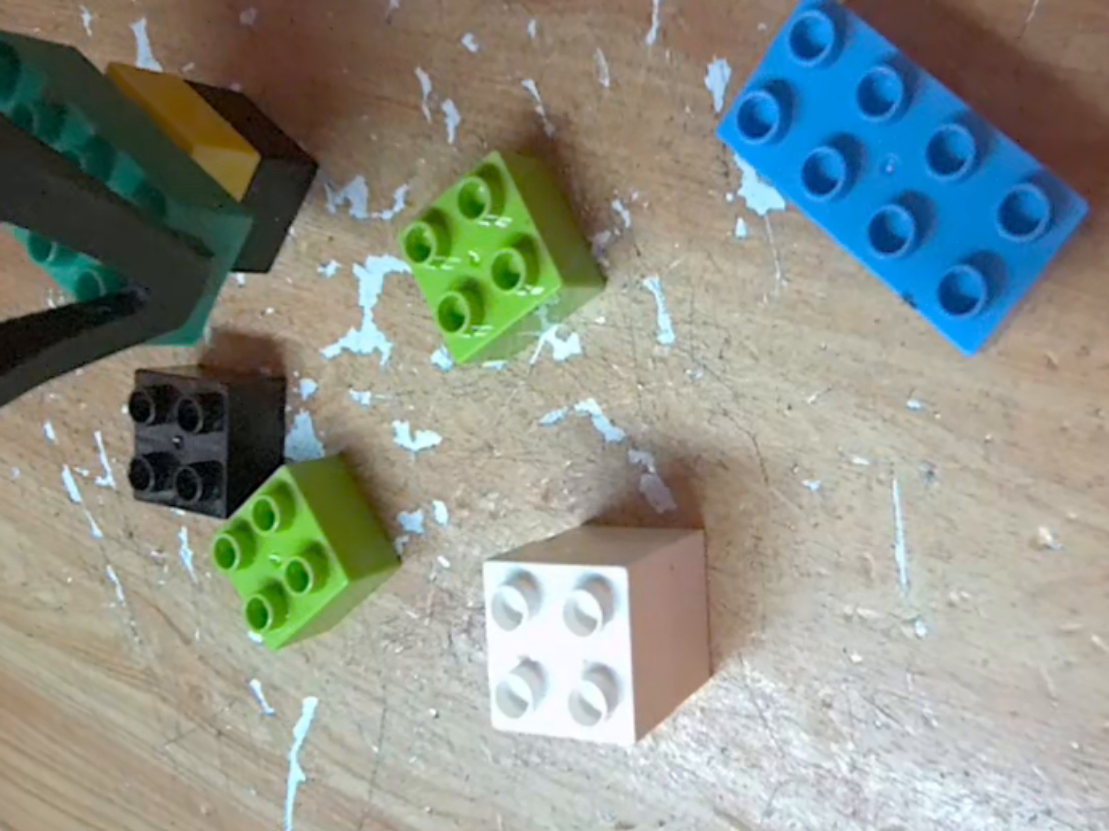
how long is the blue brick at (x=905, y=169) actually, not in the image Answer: ~6.4 centimeters
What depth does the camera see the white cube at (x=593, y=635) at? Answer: ~20.1 centimeters
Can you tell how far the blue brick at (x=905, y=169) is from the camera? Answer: ~19.3 centimeters
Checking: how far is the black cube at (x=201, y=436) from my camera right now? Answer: ~27.3 centimeters
